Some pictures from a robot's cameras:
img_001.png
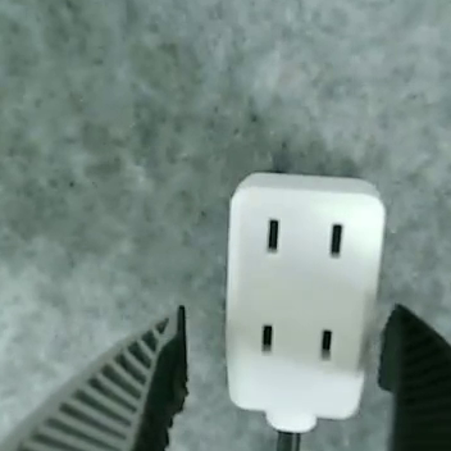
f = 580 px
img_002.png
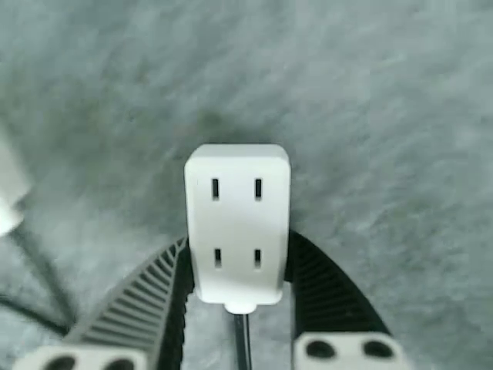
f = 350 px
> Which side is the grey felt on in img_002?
Right.
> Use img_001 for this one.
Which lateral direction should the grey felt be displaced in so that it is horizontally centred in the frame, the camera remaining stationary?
Right.
